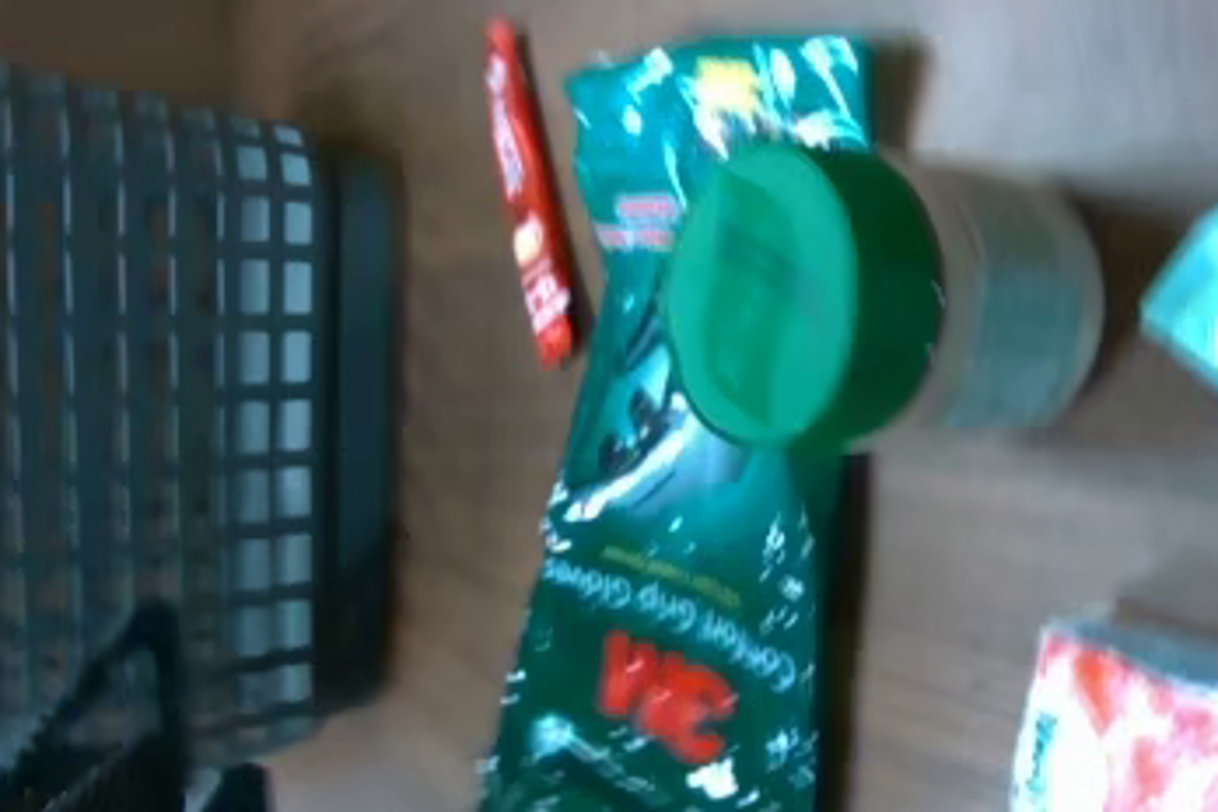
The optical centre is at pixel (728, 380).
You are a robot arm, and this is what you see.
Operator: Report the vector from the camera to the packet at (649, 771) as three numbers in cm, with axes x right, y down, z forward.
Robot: (-2.6, 13.1, 38.1)
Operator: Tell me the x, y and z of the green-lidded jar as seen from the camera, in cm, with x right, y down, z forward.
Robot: (3.0, -1.9, 21.6)
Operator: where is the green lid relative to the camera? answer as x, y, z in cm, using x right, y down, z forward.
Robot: (1.5, -2.3, 22.5)
